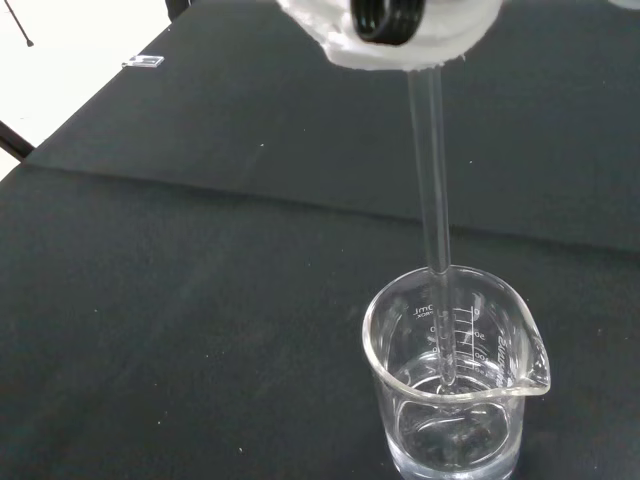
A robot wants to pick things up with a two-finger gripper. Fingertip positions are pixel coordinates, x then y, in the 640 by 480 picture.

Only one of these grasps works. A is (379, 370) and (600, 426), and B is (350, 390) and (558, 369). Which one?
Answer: B

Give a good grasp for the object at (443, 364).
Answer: [[348, 365], [563, 366]]

